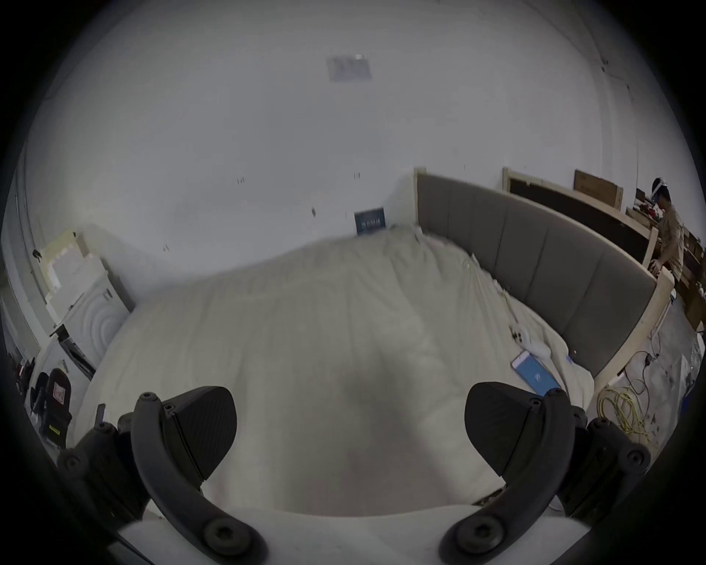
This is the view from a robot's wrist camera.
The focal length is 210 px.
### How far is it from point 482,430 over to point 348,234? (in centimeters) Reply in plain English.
The estimated distance from point 348,234 to point 482,430 is 120.4 centimeters.

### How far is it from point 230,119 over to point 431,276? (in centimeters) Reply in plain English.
The estimated distance from point 431,276 to point 230,119 is 118.7 centimeters.

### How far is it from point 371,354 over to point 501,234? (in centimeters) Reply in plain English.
The estimated distance from point 501,234 to point 371,354 is 53.7 centimeters.

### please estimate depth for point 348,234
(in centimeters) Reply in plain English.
The range from the camera to point 348,234 is 121.3 centimeters.

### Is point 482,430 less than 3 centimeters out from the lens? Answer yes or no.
no

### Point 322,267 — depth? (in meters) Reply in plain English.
The depth of point 322,267 is 0.881 meters.

